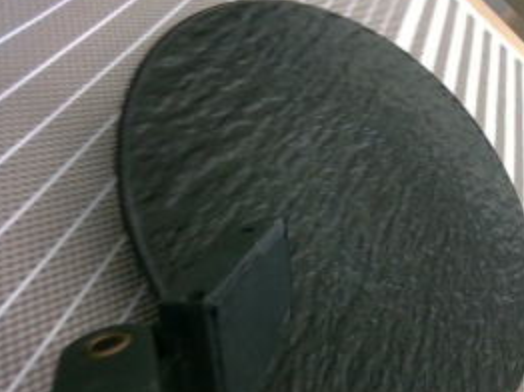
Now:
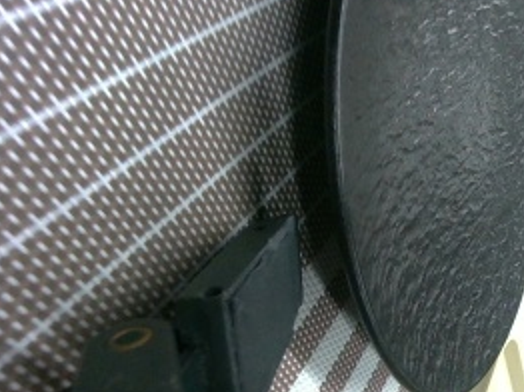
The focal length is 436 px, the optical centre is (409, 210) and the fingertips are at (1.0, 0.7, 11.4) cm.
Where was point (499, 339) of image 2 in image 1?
out of view
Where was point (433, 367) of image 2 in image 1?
out of view
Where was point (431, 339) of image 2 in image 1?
out of view
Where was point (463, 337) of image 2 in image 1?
[472, 366]
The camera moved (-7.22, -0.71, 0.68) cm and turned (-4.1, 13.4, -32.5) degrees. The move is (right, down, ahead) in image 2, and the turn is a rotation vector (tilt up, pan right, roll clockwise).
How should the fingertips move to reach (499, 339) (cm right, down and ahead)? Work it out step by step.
In image 1: out of view, so can't triangulate
Depth ≈ 21.8 cm
Right of the camera = (x - centre x) × depth / focal length = (499 - 409) × 21.8 / 436 = 4.5 cm
Down from the camera = (y - centre y) × depth / focal length = (339 - 210) × 21.8 / 436 = 6.5 cm
From the fingertips = (right, down, depth) - fingertips = (4.5, 6.5, 21.8) - (1.0, 0.7, 11.4) = (3.5, 5.8, 10.4) cm
Between the fingers? no
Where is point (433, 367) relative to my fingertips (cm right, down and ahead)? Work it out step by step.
In image 1: out of view, so can't triangulate
Depth ≈ 15.6 cm
Right of the camera = (x - centre x) × depth / focal length = (433 - 409) × 15.6 / 436 = 0.9 cm
Down from the camera = (y - centre y) × depth / focal length = (367 - 210) × 15.6 / 436 = 5.6 cm
From the fingertips = (right, down, depth) - fingertips = (0.9, 5.6, 15.6) - (1.0, 0.7, 11.4) = (-0.1, 4.9, 4.2) cm
Between the fingers? no
